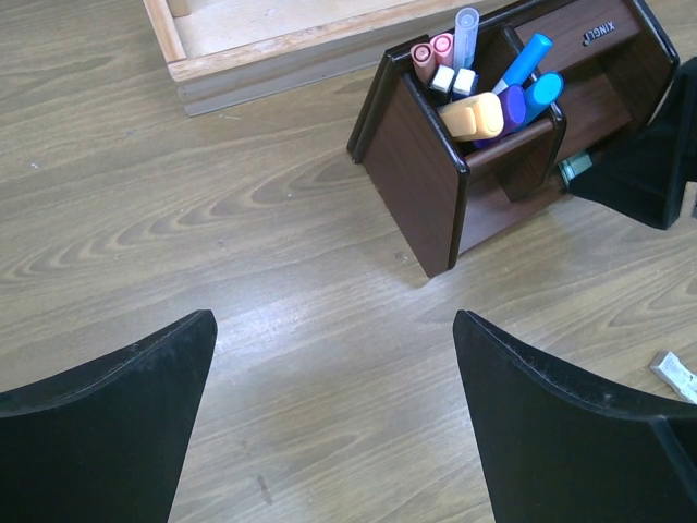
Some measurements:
How far forward until the jaws are level with the dark brown organizer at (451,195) in meters? Just the number.
0.123

Does the end effector need a leftward or rightward shift to align with the dark brown organizer?
right

right shift needed to reach the small whitish eraser block at (465,81)? True or false?
True

